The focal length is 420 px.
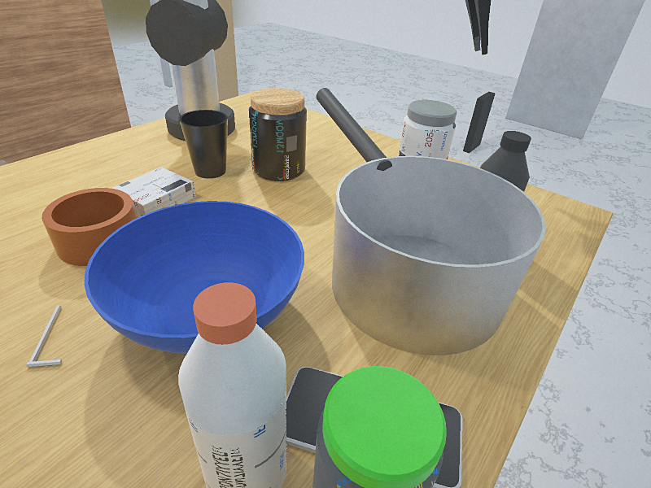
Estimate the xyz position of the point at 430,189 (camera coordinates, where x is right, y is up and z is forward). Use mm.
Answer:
(128, 66, 510)

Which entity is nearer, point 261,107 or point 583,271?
point 583,271

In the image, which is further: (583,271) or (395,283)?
(583,271)

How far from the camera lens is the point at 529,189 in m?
0.681

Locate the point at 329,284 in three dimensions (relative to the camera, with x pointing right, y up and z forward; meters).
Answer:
(0.005, -0.046, 0.475)

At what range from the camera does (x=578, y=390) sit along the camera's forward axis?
4.474 ft

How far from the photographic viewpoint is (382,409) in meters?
0.202

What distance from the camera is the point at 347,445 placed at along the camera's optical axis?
187mm

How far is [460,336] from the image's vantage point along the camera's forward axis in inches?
15.31

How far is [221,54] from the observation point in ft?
8.637

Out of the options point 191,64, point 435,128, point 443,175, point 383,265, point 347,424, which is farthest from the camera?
point 191,64

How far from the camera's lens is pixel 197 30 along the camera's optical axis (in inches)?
25.34

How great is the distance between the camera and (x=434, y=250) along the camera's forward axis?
20.83 inches

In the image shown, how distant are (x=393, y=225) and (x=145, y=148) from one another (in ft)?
1.516

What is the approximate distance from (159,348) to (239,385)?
0.506 ft

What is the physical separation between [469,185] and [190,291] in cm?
33.7

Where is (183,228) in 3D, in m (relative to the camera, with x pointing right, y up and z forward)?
(-0.160, 0.018, 0.470)

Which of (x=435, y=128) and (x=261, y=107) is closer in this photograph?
(x=435, y=128)

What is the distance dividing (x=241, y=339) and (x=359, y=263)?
0.192 meters

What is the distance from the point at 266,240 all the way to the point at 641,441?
4.574 ft

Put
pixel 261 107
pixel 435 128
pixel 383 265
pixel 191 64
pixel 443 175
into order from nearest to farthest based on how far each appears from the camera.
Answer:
pixel 383 265 < pixel 443 175 < pixel 435 128 < pixel 261 107 < pixel 191 64

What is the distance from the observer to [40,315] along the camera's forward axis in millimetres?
417

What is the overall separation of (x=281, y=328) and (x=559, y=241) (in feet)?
1.317
